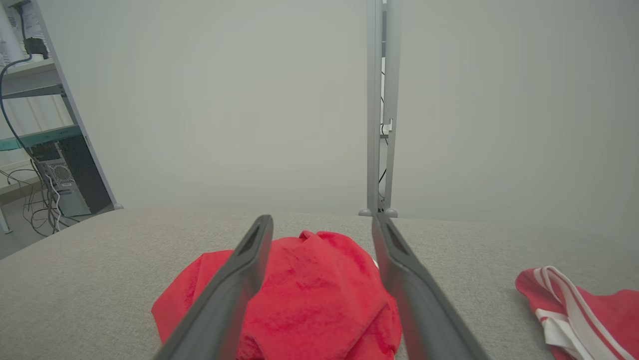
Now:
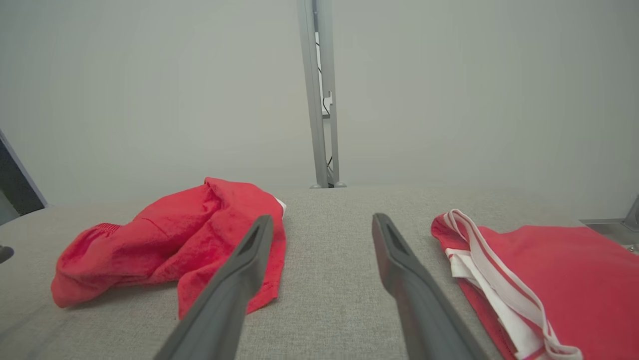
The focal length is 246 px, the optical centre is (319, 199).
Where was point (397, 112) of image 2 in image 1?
[460, 142]
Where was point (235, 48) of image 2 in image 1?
[302, 74]
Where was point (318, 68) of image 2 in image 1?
[381, 97]
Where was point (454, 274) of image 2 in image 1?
[548, 340]
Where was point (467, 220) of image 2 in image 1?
[564, 281]
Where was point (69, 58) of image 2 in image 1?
[153, 76]
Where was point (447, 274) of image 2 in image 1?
[537, 338]
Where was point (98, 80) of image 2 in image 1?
[176, 97]
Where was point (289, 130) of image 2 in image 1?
[344, 153]
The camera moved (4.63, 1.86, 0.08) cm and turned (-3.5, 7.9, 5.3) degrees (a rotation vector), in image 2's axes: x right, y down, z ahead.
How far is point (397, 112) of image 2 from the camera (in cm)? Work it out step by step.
Same point in image 1: (460, 142)
Lens distortion: small
With the camera's turn undone = (460, 142) rotated by (3.5, -7.9, -5.3) degrees = (414, 119)
Disparity in x = 414 - 397 = 17 px
Pixels from centre = 414 - 319 = 95 px
Depth = (focal length × move right - pixels from centre × move ahead) / disparity = (246 × 4.63 - 95 × 0.08) / 17 = (1138.98 - 7.6) / 17 = 1131.38 / 17 = 66.6 cm
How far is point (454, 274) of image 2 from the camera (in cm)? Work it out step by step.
Same point in image 1: (548, 340)
Lens distortion: too large to triangulate
Depth ≈ 22.3 cm
